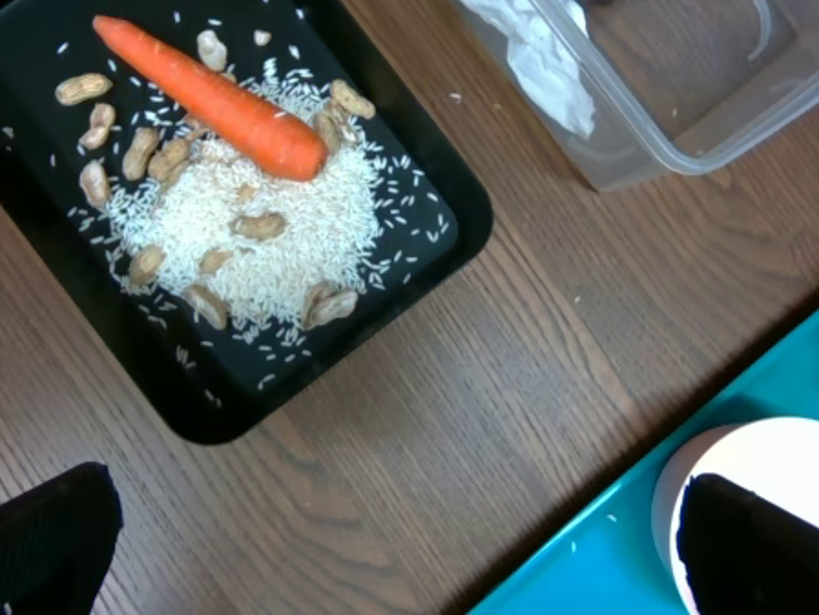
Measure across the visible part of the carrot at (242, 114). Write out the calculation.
Real span ≈ 12.9 cm
Edges: (117, 18), (316, 172)
Apparent span = √((316 − 117)² + (172 − 18)²) = 252 px
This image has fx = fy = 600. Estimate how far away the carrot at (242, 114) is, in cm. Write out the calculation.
Depth = focal length × real span / apparent span = 600 × 12.9 / 252 = 30.7 cm
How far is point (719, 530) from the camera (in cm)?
8.5
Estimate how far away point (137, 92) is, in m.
0.31
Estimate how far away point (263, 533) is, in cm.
31.1
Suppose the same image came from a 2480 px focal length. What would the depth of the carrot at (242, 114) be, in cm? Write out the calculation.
Depth = focal length × real span / apparent span = 2480 × 12.9 / 252 = 127.0 cm
